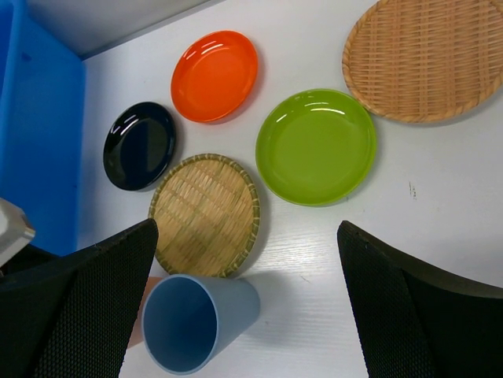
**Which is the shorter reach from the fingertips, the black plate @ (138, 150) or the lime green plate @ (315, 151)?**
the lime green plate

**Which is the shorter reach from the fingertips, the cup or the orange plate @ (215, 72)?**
the cup

